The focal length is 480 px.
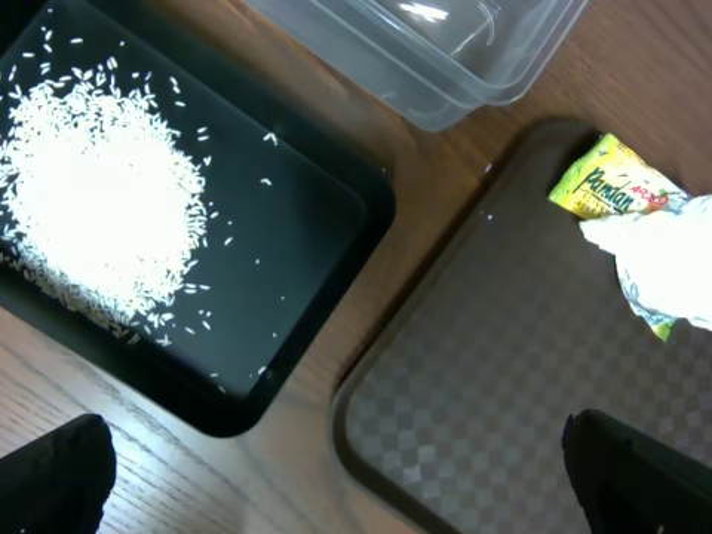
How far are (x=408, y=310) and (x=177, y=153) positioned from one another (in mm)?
186

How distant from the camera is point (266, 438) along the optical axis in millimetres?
318

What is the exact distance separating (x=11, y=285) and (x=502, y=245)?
0.324m

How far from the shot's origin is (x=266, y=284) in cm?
31.7

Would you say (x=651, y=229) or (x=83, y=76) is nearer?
(x=83, y=76)

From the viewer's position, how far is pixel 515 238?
1.144 feet

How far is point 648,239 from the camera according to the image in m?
0.340

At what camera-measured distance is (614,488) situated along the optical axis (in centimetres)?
8.1

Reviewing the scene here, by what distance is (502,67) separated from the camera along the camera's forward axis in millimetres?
317

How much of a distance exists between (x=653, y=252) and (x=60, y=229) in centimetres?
39.6

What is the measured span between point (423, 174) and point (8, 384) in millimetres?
304

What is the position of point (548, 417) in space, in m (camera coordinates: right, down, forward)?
(0.137, 0.108, 0.348)

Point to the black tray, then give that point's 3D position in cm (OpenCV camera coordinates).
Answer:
[301, 223], at (-3.7, -2.9, 32.4)

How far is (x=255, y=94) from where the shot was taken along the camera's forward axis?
0.316m

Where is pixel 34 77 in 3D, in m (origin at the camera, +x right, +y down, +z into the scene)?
(-0.204, -0.120, 0.294)

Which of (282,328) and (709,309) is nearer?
(282,328)

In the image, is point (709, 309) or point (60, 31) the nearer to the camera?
point (60, 31)

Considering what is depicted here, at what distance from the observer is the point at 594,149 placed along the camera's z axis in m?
0.334
